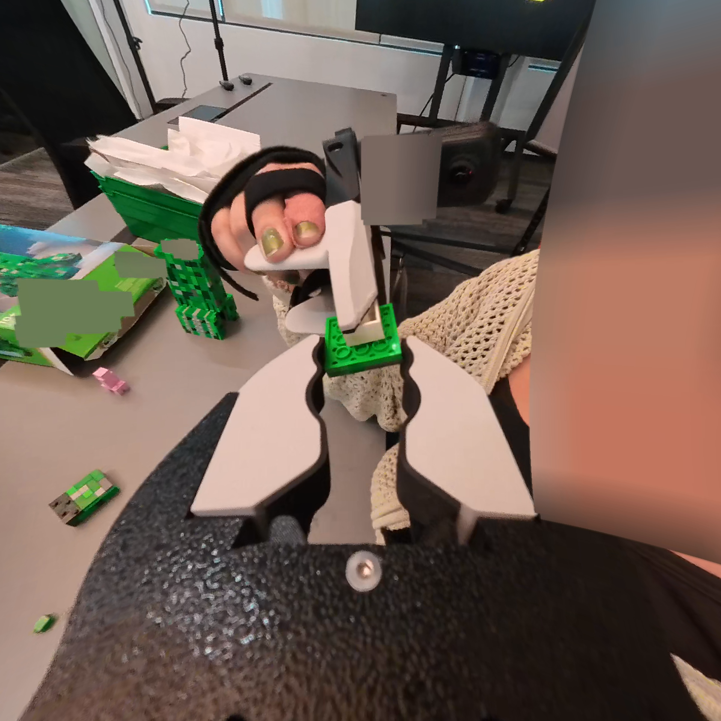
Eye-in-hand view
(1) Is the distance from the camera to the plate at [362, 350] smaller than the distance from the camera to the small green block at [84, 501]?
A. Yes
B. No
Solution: A.
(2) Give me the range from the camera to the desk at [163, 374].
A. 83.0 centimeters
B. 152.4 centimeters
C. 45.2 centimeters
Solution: C.
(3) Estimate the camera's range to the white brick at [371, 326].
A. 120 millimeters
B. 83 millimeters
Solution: A.
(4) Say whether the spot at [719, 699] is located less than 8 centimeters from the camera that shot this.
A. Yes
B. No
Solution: B.
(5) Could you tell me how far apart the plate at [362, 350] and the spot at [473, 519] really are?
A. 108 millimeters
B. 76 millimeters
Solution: B.
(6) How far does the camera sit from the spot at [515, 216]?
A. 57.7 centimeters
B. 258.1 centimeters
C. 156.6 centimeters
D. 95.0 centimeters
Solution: B.
